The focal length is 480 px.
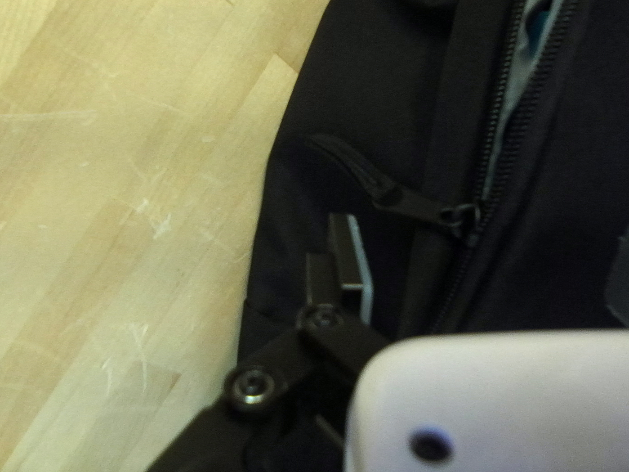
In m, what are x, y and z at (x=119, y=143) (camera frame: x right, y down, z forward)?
(-0.087, -0.042, 0.208)

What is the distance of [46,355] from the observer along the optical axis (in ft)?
0.72

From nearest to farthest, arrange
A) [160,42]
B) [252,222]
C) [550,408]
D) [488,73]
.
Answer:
[550,408] → [488,73] → [160,42] → [252,222]

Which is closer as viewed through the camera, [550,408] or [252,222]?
[550,408]

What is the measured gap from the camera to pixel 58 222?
0.20m

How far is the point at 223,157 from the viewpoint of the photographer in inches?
9.21

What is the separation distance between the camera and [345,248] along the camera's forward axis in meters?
0.12

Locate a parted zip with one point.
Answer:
(520, 92)

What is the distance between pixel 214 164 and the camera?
23.3 centimetres

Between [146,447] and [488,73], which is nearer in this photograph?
[488,73]

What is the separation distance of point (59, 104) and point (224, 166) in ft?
0.25

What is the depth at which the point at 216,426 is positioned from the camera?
3.50 inches

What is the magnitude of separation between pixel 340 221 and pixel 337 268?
21 millimetres

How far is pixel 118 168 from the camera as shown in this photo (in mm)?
211

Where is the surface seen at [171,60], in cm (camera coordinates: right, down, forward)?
(-6.4, -7.8, 20.9)

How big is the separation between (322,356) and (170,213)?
15.3cm

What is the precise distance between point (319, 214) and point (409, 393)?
0.17 meters

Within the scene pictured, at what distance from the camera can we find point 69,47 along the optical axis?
18.8 cm
